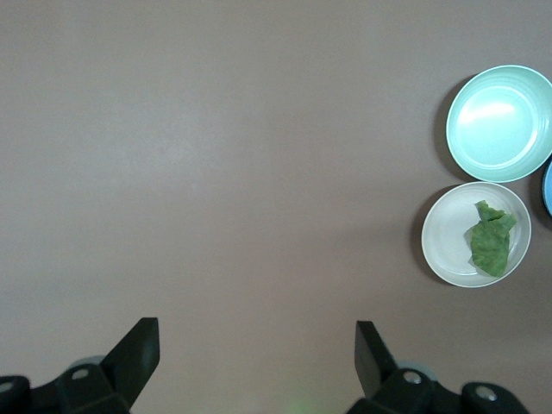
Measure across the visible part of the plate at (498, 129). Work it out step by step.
Actual size ≈ 19.8 cm
Edge pixels: (498, 66), (498, 182)
Size in the image = 182 − 66 = 116 px
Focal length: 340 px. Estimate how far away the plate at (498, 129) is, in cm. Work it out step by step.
Distance = focal length × actual size ÷ size in the image = 340 × 19.8 ÷ 116 = 58.0 cm
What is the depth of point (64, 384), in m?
0.103
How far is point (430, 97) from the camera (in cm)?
59.3
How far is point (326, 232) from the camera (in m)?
0.631
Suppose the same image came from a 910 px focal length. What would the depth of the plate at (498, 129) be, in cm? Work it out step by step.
Distance = focal length × actual size ÷ size in the image = 910 × 19.8 ÷ 116 = 155.3 cm
